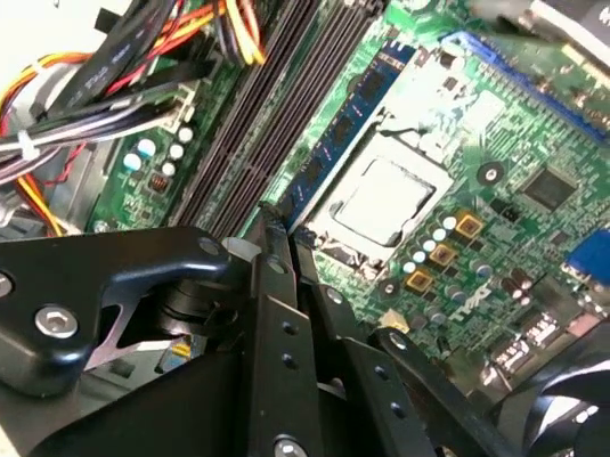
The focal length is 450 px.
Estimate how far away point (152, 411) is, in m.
0.068
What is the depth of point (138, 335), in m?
0.105
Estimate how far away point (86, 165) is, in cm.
21.8
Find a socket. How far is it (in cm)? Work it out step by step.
Location: (382, 201)
Edge pixels: (339, 248), (405, 144)
Size in the image = sqrt((405 - 339)^2 + (248 - 144)^2) = 123 px
Physical size ≈ 5.7 cm
Depth = focal length * physical size / size in the image = 450 * 5.7 / 123 = 20.9 cm
